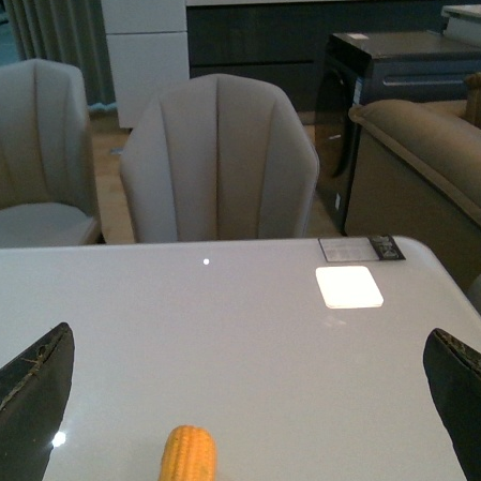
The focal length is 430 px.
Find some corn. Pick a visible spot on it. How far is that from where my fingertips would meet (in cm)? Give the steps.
Where the fingertips would meet: pixel (246, 342), depth ≈ 10.0 cm
Corn: pixel (186, 461), depth ≈ 36.7 cm
Ahead = object depth - fingertip depth = 36.7 - 10.0 = 26.7 cm
Right of the fingertips ≈ -3.1 cm
Down from the fingertips ≈ 16.4 cm
Total distance = sqrt(ahead^2 + right^2 + down^2) = sqrt(26.7^2 + (-3.1)^2 + 16.4^2) = 31.5 cm
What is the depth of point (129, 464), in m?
0.425
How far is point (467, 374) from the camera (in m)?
0.084
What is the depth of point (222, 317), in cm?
62.4
